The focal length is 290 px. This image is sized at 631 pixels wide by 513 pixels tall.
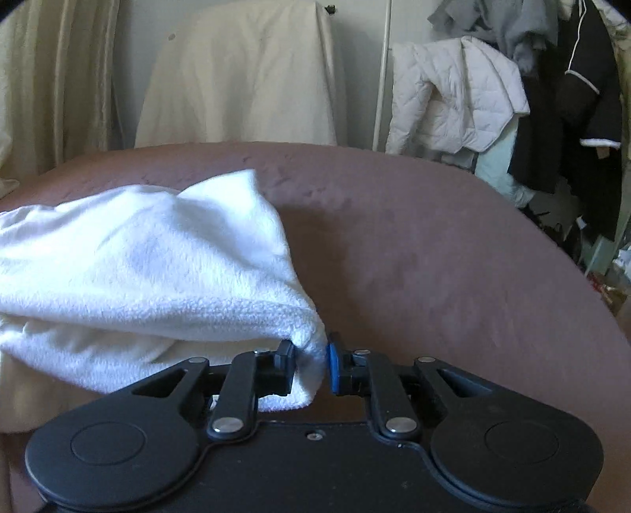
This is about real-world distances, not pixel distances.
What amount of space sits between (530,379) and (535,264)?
0.21 m

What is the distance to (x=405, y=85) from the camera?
780 mm

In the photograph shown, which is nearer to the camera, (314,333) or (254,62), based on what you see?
(314,333)

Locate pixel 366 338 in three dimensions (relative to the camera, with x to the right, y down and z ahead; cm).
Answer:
(4.3, 4.7, 21.9)

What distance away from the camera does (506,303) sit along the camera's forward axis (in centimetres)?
25.3

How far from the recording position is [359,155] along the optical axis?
25.87 inches

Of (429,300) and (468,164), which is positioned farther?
(468,164)

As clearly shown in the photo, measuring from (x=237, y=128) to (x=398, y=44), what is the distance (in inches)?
24.50

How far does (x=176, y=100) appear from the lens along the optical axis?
2.729ft

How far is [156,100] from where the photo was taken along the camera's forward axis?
83.8 cm

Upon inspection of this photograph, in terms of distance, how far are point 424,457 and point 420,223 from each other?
37.4 cm

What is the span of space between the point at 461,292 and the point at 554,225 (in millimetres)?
1336

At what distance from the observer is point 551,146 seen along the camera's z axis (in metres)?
0.72

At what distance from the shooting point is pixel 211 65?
76.9 centimetres

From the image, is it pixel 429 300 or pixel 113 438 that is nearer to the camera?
pixel 113 438

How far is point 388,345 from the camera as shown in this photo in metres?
0.21

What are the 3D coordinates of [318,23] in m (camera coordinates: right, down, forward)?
(0.026, -0.812, 0.708)

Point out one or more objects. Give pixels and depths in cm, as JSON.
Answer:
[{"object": "white puffer jacket", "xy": [454, 103], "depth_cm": 76.7}, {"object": "bed", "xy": [434, 257], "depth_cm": 31.6}, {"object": "draped cream cover", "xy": [237, 79], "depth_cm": 80.9}]
